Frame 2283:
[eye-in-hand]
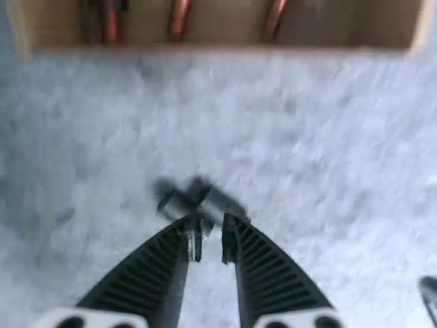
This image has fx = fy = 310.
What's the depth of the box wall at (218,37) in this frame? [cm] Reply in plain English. In this image, the depth of the box wall at (218,37) is roughly 15.7 cm.
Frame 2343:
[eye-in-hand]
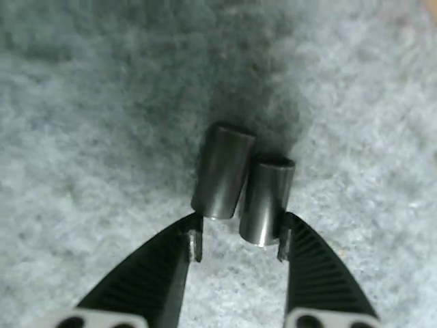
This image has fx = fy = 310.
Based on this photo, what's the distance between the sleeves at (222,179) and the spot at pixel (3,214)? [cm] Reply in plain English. In the real scene, the sleeves at (222,179) and the spot at pixel (3,214) are separated by 9.1 cm, point to point.
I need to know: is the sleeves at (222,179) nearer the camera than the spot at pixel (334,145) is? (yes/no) Yes
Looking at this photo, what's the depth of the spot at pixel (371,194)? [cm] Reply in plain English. The spot at pixel (371,194) lies at roughly 14.0 cm from the camera.
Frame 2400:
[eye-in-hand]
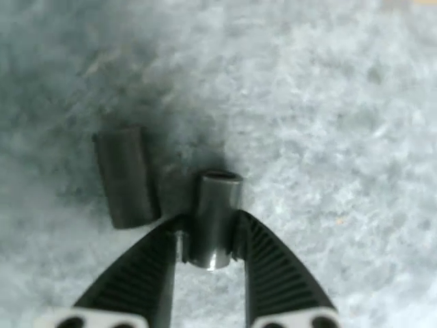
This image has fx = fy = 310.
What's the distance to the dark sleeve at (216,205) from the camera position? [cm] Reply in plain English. The distance from the camera to the dark sleeve at (216,205) is 10.7 cm.
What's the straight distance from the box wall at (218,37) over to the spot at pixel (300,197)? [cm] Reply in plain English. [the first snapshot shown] The Euclidean distance from the box wall at (218,37) to the spot at pixel (300,197) measures 10.5 cm.
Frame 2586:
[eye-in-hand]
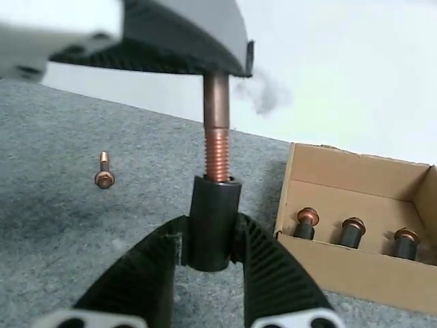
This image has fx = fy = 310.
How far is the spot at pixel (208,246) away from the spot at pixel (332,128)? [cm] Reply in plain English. Taking depth into account, the spot at pixel (208,246) and the spot at pixel (332,128) are 36.7 cm apart.
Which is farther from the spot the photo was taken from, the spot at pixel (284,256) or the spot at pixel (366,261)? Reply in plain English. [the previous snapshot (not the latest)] As for the spot at pixel (284,256) and the spot at pixel (366,261), the farther away is the spot at pixel (366,261).
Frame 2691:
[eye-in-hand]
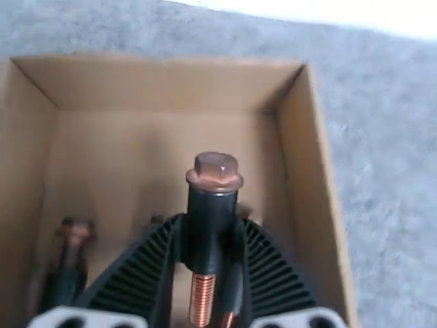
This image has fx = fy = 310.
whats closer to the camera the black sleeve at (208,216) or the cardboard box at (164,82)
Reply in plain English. Checking the black sleeve at (208,216) against the cardboard box at (164,82), the one with less depth is the black sleeve.
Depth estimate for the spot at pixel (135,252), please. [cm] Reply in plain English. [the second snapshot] The spot at pixel (135,252) is at a depth of 9.6 cm.
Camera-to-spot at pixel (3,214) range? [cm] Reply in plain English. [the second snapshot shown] Relative to the camera, the spot at pixel (3,214) sits at a depth of 12.4 cm.
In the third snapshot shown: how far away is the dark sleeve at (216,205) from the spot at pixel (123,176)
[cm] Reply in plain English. The direct distance between the spot at pixel (123,176) and the dark sleeve at (216,205) works out to 3.4 cm.
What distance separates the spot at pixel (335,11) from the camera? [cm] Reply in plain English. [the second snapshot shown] As far as I can tell, the spot at pixel (335,11) is 11.6 cm from the camera.
